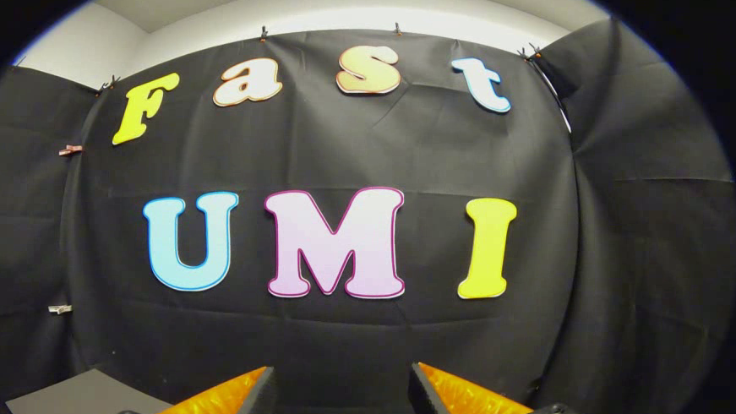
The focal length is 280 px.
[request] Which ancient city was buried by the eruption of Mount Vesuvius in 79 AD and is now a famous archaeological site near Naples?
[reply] The city was Pompeii.
[request] Using depth, how far is pixel (290, 156) from pixel (242, 276)?
[reply] About 39.4 centimetres apart.
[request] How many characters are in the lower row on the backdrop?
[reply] Three characters.
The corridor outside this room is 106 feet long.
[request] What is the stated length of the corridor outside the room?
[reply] 106 feet.
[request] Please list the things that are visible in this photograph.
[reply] Colourful letters, a black cloth backdrop, small clips and two orange gripper fingers are visible.
[request] Between pixel (558, 283) and the black cloth wall at pixel (338, 151), what's the distance?
[reply] They're about 81.2 centimetres apart.
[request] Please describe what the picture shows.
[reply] The picture shows a wide-angle view of colourful letters spelling "Fast UMI" on a black cloth backdrop, with the tips of two orange gripper fingers at the bottom edge.
[request] What depth would a depth sensor at the camera report for pixel (542, 294)?
[reply] Depth: 69.6 centimetres.
